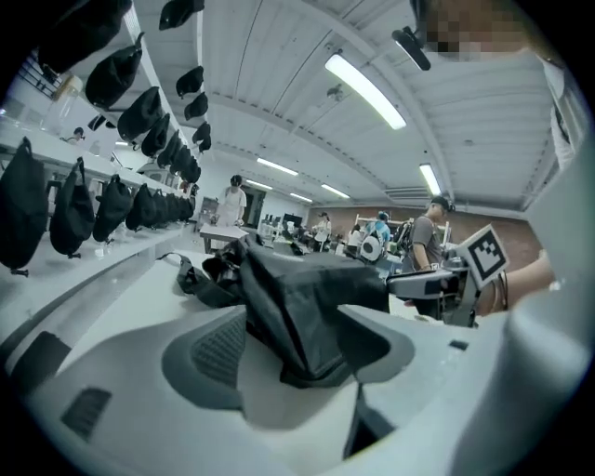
How far is it from point column 191, row 204 over to point column 371, row 120? Measure in cm.
283 cm
Check whether point column 262, row 132 lies at a greater depth than point column 355, row 211.
No
Need depth of point column 203, row 185 from the camera. Measure in cm.
405 cm
How much distance separates the camera from point column 191, row 204? Measure in cm.
135 cm
Which is farther away in this picture, point column 371, row 120 or point column 316, row 120?
Point column 316, row 120
Distance from camera to point column 185, row 206: does it exceed 200 cm?
No
